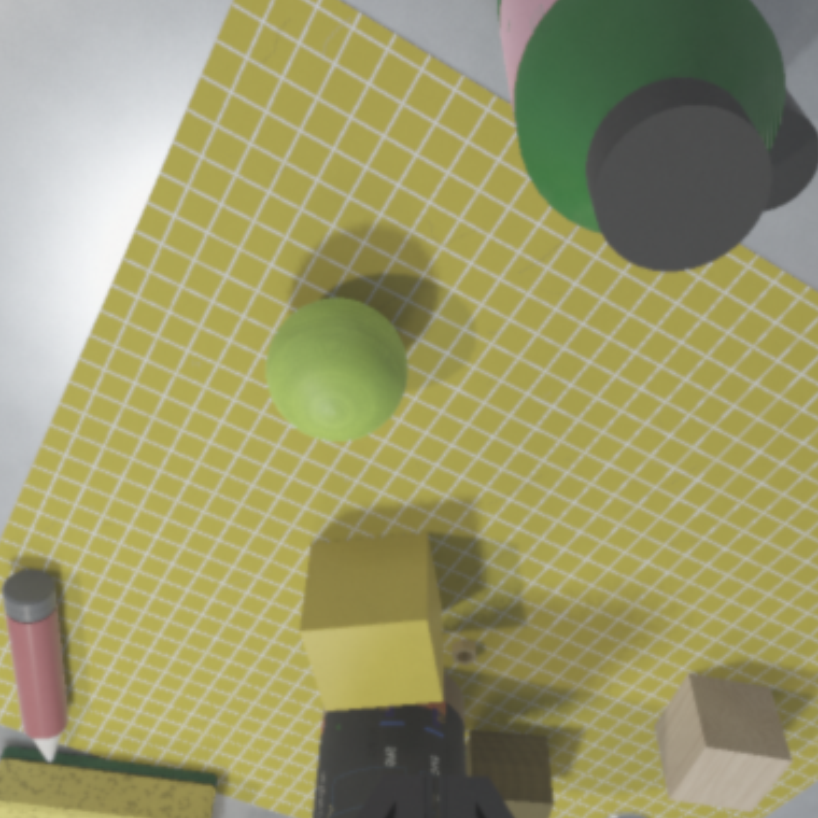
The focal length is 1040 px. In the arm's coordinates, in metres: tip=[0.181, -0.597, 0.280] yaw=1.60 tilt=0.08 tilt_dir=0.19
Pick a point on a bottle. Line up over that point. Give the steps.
Bottle: pixel (646, 113)
Going straight down, the gripper lands at: (433, 111)
Offset right in the image ~ 0.035 m
Offset up in the image ~ 0.041 m
Image right, in the arm's axes = (cos(yaw), sin(yaw)) = (cos(1.60), sin(1.60)) = (-0.029, 1.000)
Image up, in the arm's axes = (-sin(yaw), cos(yaw)) = (-1.000, -0.029)
Move = offset right * image right + offset up * image up = 0.035 * (-0.029, 1.000) + 0.041 * (-1.000, -0.029) = (-0.042, 0.034) m
Target = tip + move = (0.181, -0.597) + (-0.042, 0.034) = (0.139, -0.563) m
Length of the move = sqrt((-0.042)**2 + 0.034**2) = 0.054 m
Already lined up (within 0.02 m)? 0.054 >= 0.02, so no
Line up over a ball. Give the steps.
Ball: pixel (336, 369)
Going straight down, the gripper lands at: (433, 111)
Offset right in the image ~ -0.027 m
Offset up in the image ~ -0.058 m
Image right, in the arm's axes = (cos(yaw), sin(yaw)) = (cos(1.60), sin(1.60)) = (-0.029, 1.000)
Image up, in the arm's axes = (-sin(yaw), cos(yaw)) = (-1.000, -0.029)
Move = offset right * image right + offset up * image up = -0.027 * (-0.029, 1.000) + (-0.058) * (-1.000, -0.029) = (0.059, -0.025) m
Target = tip + move = (0.181, -0.597) + (0.059, -0.025) = (0.240, -0.622) m
Length of the move = sqrt(0.059**2 + (-0.025)**2) = 0.064 m
Already lined up (within 0.02 m)? 0.064 >= 0.02, so no
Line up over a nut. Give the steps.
Nut: pixel (463, 653)
Going straight down, the gripper lands at: (433, 111)
Offset right in the image ~ 0.013 m
Offset up in the image ~ -0.223 m
Image right, in the arm's axes = (cos(yaw), sin(yaw)) = (cos(1.60), sin(1.60)) = (-0.029, 1.000)
Image up, in the arm's axes = (-sin(yaw), cos(yaw)) = (-1.000, -0.029)
Move = offset right * image right + offset up * image up = 0.013 * (-0.029, 1.000) + (-0.223) * (-1.000, -0.029) = (0.223, 0.019) m
Target = tip + move = (0.181, -0.597) + (0.223, 0.019) = (0.404, -0.578) m
Length of the move = sqrt(0.223**2 + 0.019**2) = 0.224 m
Already lined up (within 0.02 m)? 0.224 >= 0.02, so no
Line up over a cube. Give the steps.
Cube: pixel (373, 623)
Going straight down, the gripper lands at: (433, 111)
Offset right in the image ~ -0.020 m
Offset up in the image ~ -0.158 m
Image right, in the arm's axes = (cos(yaw), sin(yaw)) = (cos(1.60), sin(1.60)) = (-0.029, 1.000)
Image up, in the arm's axes = (-sin(yaw), cos(yaw)) = (-1.000, -0.029)
Move = offset right * image right + offset up * image up = -0.020 * (-0.029, 1.000) + (-0.158) * (-1.000, -0.029) = (0.159, -0.015) m
Target = tip + move = (0.181, -0.597) + (0.159, -0.015) = (0.340, -0.612) m
Length of the move = sqrt(0.159**2 + (-0.015)**2) = 0.160 m
Already lined up (within 0.02 m)? 0.160 >= 0.02, so no
